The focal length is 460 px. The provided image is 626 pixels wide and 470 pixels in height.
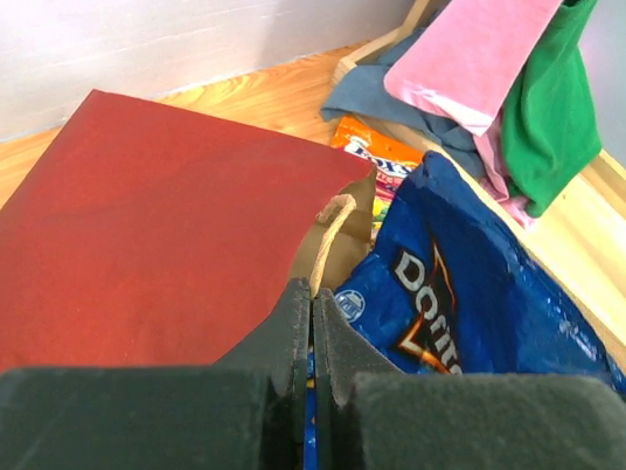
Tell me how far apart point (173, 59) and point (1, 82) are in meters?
0.17

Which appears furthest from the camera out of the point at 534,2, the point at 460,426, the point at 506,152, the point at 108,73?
the point at 506,152

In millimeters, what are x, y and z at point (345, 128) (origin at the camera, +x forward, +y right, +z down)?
(574, 40, -134)

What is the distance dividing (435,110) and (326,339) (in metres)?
0.38

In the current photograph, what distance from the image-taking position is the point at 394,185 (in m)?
0.53

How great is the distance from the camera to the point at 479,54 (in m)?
0.38

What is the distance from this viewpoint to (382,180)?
0.53 metres

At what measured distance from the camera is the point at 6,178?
45.8cm

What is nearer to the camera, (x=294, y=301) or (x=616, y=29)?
(x=294, y=301)

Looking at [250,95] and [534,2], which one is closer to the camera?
[534,2]

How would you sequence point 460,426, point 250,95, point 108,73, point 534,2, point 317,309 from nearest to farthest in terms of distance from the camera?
point 460,426
point 317,309
point 534,2
point 108,73
point 250,95

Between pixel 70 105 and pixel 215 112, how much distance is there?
6.26 inches

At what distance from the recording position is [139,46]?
466 millimetres

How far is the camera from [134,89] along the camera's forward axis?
1.689 ft

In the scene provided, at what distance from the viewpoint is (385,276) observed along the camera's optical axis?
328 millimetres

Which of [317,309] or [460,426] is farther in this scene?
[317,309]

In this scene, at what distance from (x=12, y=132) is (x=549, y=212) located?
65.9 centimetres

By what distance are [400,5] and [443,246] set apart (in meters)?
0.50

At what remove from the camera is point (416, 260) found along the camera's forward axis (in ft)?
1.01

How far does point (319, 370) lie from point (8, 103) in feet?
1.61

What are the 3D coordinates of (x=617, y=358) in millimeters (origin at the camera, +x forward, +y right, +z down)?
(515, 348, 141)

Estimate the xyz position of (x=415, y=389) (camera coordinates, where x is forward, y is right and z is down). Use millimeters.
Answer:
(34, 8, 12)

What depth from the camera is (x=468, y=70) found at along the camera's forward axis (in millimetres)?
394
